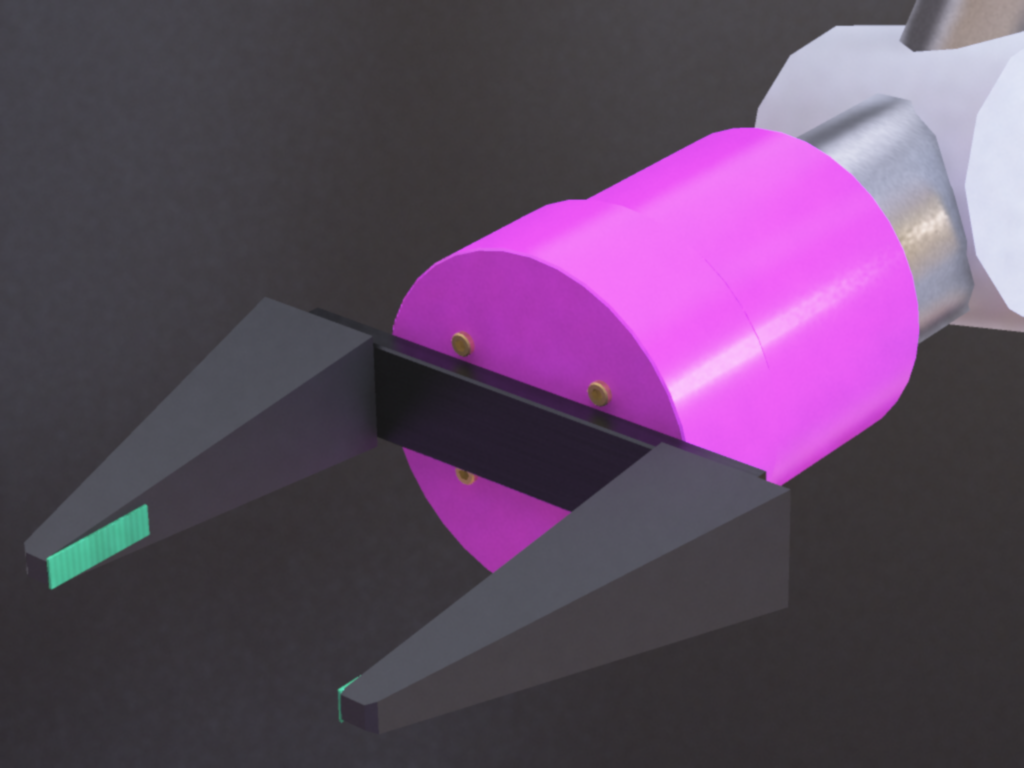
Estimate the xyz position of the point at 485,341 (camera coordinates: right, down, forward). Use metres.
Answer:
(-0.005, -0.008, 0.651)

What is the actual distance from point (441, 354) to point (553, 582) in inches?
3.36

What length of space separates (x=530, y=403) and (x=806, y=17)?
0.395 meters

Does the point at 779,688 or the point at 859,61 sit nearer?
the point at 859,61

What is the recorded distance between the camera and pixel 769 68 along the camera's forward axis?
1003 millimetres

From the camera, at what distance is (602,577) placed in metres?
0.586

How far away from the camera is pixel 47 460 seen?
88.4 cm

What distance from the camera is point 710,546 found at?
1.959ft

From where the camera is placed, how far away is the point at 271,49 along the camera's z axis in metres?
0.910

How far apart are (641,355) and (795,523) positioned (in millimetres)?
407

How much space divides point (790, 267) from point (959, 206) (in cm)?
6.7

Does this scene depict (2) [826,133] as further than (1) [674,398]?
Yes

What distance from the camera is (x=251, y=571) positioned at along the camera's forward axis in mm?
921

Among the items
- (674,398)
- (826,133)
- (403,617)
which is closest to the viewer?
(674,398)

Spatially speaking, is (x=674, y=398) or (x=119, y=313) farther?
(x=119, y=313)

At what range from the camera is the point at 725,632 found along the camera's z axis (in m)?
1.013

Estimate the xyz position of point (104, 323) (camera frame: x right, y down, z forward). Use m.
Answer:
(-0.108, -0.016, 0.889)

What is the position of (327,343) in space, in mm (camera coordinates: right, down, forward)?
(-36, -8, 661)

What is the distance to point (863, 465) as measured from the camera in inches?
40.80

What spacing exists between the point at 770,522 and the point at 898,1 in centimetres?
45.3

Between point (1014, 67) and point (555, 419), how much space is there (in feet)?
0.473

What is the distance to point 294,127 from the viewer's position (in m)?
0.916

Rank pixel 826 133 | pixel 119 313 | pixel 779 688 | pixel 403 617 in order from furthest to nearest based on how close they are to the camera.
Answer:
pixel 779 688, pixel 403 617, pixel 119 313, pixel 826 133
